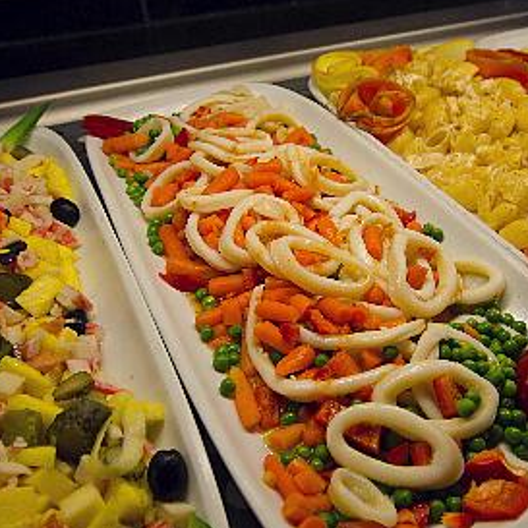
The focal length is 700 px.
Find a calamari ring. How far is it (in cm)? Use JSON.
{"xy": [300, 383], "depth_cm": 35.4}
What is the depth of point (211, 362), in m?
0.382
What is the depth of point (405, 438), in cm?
34.5
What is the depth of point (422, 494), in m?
0.327
